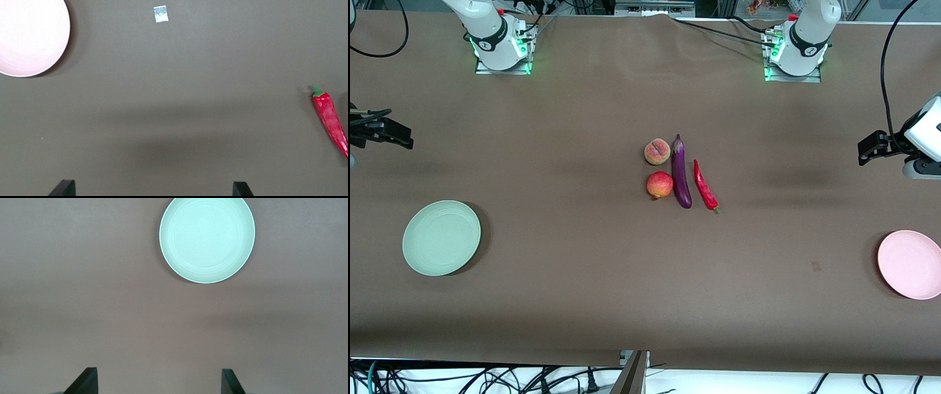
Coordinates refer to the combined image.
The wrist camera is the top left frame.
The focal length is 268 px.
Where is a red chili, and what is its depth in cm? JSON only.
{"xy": [335, 135], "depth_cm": 51.9}
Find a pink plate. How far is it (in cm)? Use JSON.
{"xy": [17, 23], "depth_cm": 51.8}
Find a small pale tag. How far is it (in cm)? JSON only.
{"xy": [161, 14], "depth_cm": 51.5}
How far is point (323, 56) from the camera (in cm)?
51.8
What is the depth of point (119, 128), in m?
0.545
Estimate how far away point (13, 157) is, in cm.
55.9
